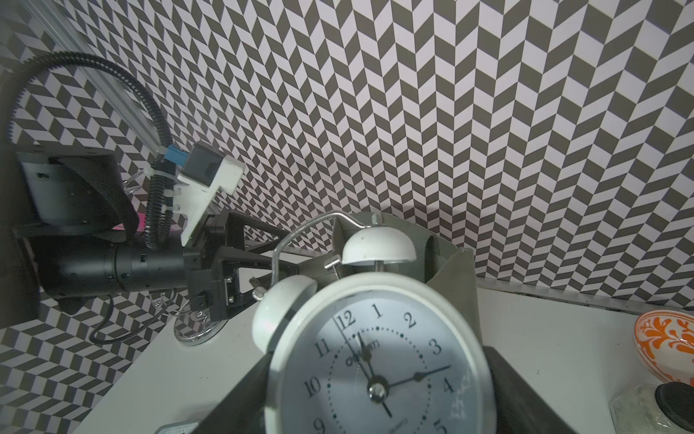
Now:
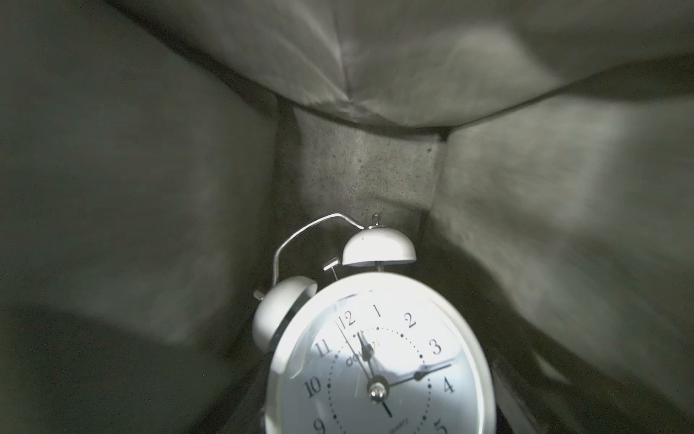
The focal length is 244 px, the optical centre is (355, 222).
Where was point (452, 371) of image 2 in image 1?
moved
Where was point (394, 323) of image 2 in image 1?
moved
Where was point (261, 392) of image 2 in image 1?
on the gripper
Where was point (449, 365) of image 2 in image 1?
moved
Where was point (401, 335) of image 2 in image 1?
moved
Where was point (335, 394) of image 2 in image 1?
moved
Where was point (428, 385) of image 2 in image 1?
moved
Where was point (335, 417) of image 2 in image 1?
moved
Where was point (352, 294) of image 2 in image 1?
moved
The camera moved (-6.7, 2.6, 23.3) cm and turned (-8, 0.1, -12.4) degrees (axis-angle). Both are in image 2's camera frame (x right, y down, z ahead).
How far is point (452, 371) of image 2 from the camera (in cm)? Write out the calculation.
In image 1: it moved, so can't triangulate
Depth ~ 7.7 cm
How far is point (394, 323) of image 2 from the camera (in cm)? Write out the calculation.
In image 1: it moved, so can't triangulate
Depth ~ 8.1 cm
